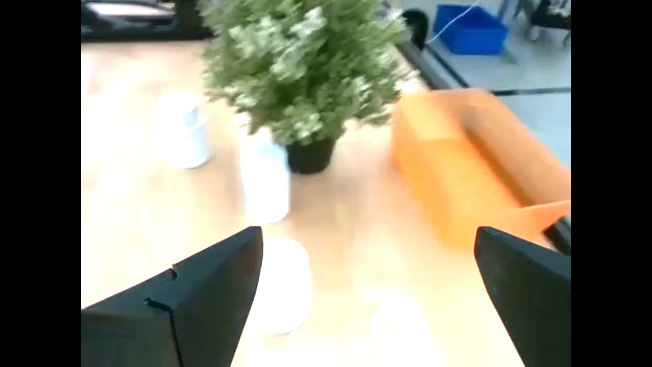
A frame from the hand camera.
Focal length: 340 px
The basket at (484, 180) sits 0.326 m from the gripper's fingertips.
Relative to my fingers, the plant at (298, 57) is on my left.
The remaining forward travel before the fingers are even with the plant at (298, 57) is 0.147 m.
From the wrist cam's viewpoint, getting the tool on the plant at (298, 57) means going up.
